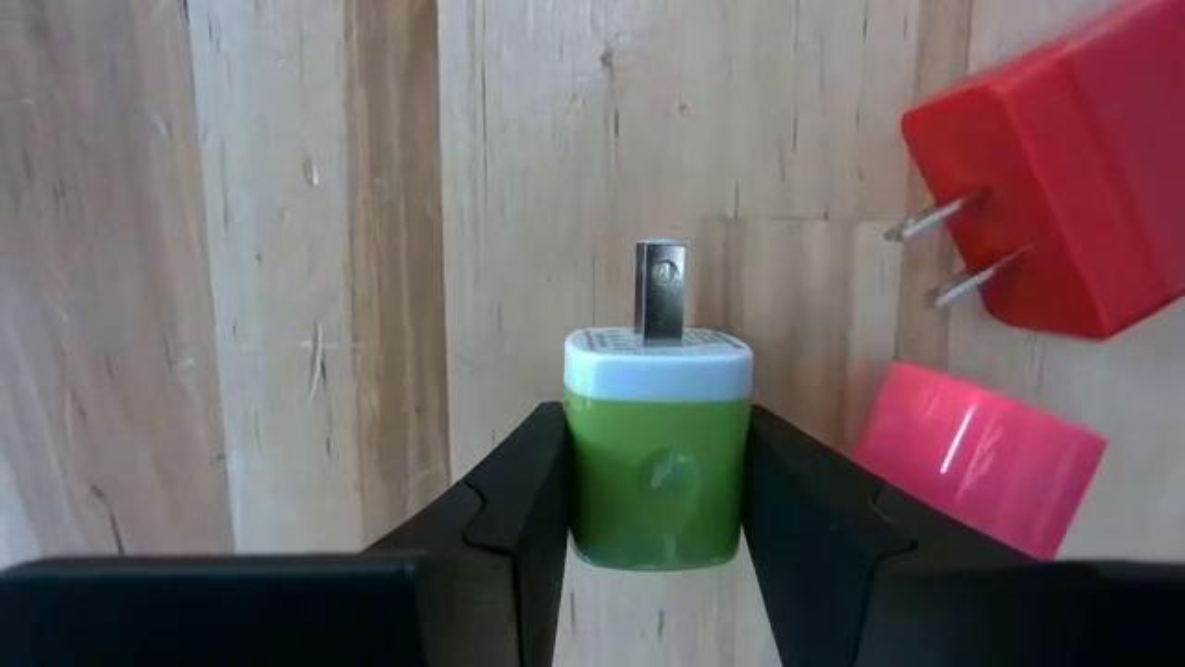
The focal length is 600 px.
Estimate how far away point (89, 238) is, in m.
0.11
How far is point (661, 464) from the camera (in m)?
0.09
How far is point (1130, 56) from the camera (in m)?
0.08
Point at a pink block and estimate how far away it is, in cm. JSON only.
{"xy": [972, 454], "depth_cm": 9.1}
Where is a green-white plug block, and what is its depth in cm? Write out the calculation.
Location: (658, 443)
Opposite edges: (574, 448), (745, 448)
Size in pixels = 745 - 574 = 171 px
Real size ~ 2.5 cm
Distance = focal length * real size / size in pixels = 600 * 2.5 / 171 = 8.8 cm
